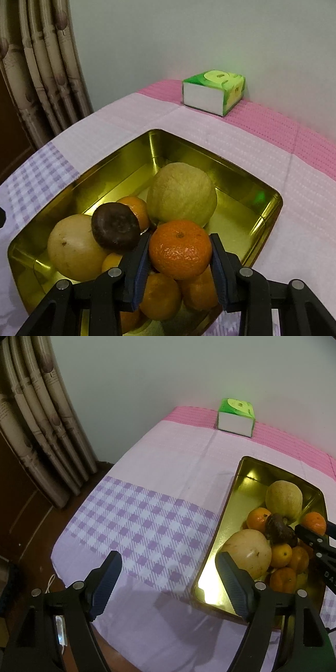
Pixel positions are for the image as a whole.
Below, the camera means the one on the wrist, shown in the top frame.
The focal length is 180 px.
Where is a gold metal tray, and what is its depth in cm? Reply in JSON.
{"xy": [242, 175], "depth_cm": 17.0}
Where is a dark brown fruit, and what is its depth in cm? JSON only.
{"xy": [115, 226], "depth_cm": 12.5}
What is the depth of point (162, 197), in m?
0.14
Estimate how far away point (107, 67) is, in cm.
59.4
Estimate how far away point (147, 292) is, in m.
0.12
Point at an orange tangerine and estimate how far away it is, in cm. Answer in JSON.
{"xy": [180, 249], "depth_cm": 9.0}
